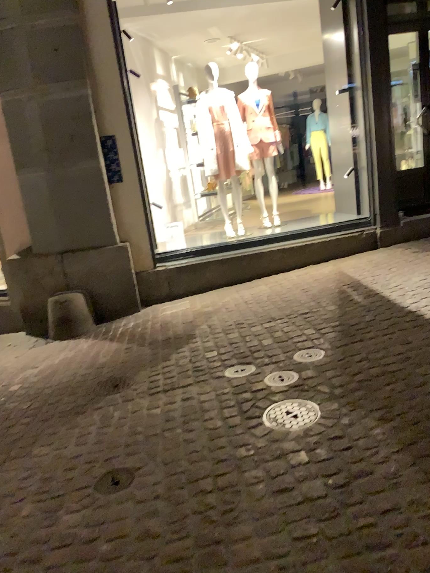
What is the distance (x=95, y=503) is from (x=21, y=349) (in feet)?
9.36

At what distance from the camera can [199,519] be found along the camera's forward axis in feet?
6.42

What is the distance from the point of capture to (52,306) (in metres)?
4.92

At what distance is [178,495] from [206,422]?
0.61 m

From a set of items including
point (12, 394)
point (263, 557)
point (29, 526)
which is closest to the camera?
point (263, 557)

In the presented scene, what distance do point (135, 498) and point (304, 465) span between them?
74cm

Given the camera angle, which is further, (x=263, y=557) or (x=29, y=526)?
(x=29, y=526)

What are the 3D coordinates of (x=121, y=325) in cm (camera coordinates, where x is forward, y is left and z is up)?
(475, 88, -37)

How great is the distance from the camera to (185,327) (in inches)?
169

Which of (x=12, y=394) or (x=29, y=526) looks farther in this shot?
(x=12, y=394)

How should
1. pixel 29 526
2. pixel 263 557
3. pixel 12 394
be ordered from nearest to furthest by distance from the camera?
pixel 263 557, pixel 29 526, pixel 12 394

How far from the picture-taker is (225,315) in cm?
438

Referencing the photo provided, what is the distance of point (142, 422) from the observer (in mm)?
2866

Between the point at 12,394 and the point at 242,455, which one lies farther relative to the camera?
the point at 12,394

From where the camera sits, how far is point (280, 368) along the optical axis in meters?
3.21

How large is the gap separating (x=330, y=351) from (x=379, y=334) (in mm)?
366

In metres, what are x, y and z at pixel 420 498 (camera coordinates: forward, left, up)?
(1.84, -0.75, -0.77)

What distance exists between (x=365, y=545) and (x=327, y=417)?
0.86 m

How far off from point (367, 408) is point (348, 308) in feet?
5.09

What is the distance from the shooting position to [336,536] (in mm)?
1736

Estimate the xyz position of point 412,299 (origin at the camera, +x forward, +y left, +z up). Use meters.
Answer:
(3.82, -1.50, -0.10)

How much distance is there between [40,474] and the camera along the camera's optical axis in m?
2.54

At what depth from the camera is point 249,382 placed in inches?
122
